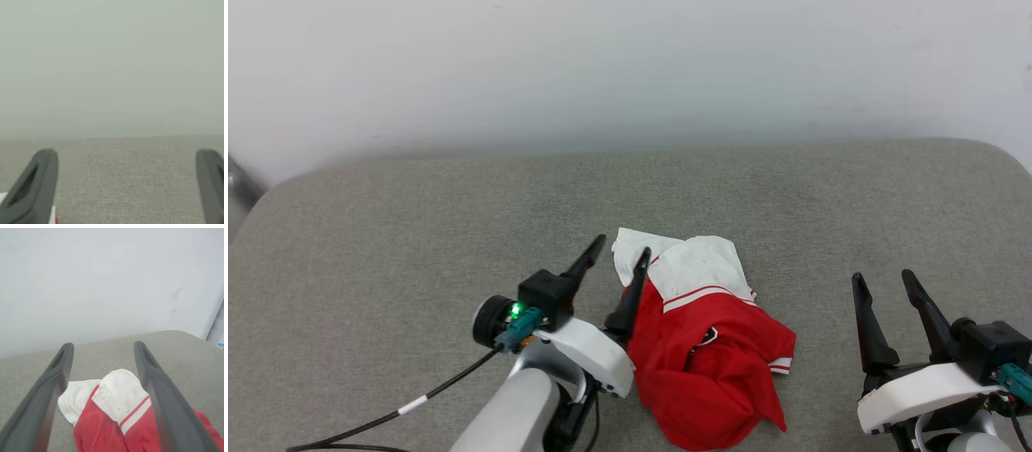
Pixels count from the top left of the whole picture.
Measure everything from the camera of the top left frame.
- I want to know how far the surface at (32,210) is from the surface at (156,109). I need it in millimeters.
- roughly 557 mm
- I want to know how far the surface at (126,61) is from the surface at (183,195). I need it in millimeters.
- roughly 315 mm
- I want to know how far the surface at (114,207) is from the surface at (89,198). I need it in millimeters.
- roughly 32 mm
- distance camera the surface at (89,198)
I need it in millimeters.
- 351 mm or so.
- how far away is the surface at (183,195) from the camera in this shot
I need it in millimeters.
- Roughly 340 mm.
- How much distance separates the camera from the surface at (32,210) (millimeters)?
- Roughly 82 mm.
- Say the depth of the surface at (64,188). I need it in millimeters.
- 370 mm.
- Estimate depth: the surface at (126,61). I need it in millimeters.
- I'd say 601 mm.
